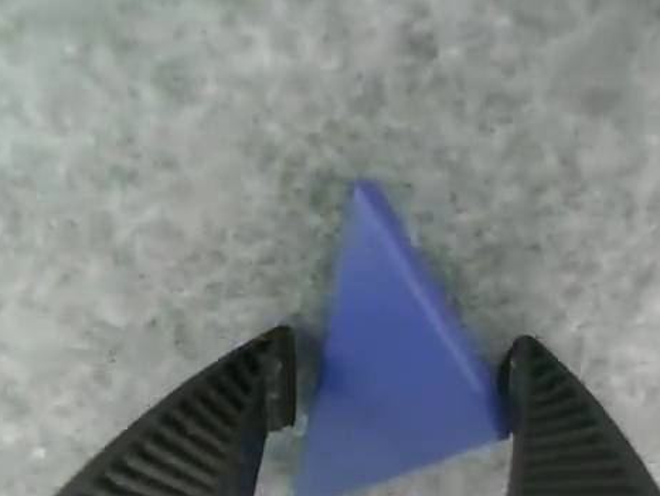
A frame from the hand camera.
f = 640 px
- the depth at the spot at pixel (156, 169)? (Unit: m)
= 0.109
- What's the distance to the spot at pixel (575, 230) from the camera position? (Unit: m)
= 0.114
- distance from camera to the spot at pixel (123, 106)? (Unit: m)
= 0.105
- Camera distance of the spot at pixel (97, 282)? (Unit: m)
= 0.117
